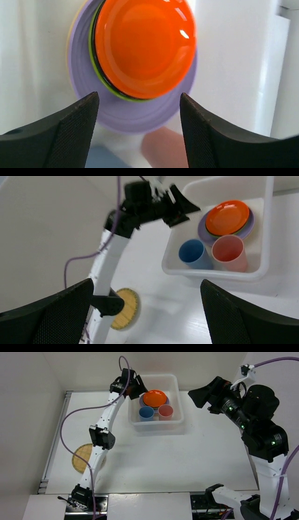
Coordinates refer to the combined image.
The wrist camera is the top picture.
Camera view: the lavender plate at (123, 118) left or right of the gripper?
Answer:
Left.
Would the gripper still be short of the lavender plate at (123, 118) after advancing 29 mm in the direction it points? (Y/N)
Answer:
Y.
